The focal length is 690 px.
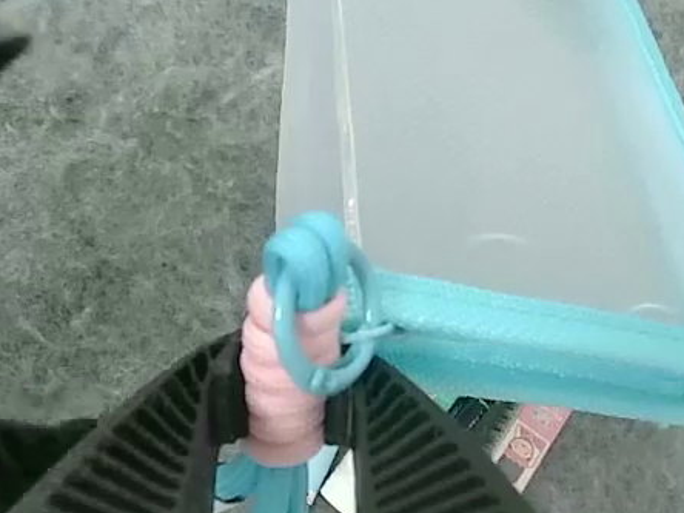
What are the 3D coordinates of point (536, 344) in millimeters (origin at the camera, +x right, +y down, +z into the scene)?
(42, 19, 151)

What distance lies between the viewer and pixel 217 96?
0.253m

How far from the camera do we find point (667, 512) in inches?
10.50

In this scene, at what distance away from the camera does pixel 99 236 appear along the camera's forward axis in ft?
0.799

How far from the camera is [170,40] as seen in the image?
0.252 meters

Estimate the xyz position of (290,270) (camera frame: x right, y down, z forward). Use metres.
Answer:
(-0.009, 0.002, 0.117)

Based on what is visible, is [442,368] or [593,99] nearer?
[442,368]

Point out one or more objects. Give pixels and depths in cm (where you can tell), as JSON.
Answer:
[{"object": "pink rubbery cylinder", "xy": [282, 412], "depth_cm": 12.5}, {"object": "translucent teal-trimmed plastic pouch", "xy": [502, 108]}]

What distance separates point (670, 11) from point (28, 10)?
0.248 metres

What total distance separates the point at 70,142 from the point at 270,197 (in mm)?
73

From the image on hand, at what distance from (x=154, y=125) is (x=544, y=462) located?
0.189 m

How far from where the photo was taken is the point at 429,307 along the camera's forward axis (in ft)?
0.465

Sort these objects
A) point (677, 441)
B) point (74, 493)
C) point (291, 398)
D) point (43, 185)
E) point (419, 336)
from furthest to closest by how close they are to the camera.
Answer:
point (677, 441)
point (43, 185)
point (419, 336)
point (291, 398)
point (74, 493)

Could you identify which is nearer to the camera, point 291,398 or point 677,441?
point 291,398

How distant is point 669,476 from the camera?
0.268 meters

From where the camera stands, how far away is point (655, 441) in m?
0.268

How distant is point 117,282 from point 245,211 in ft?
0.168

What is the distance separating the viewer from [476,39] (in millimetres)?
244
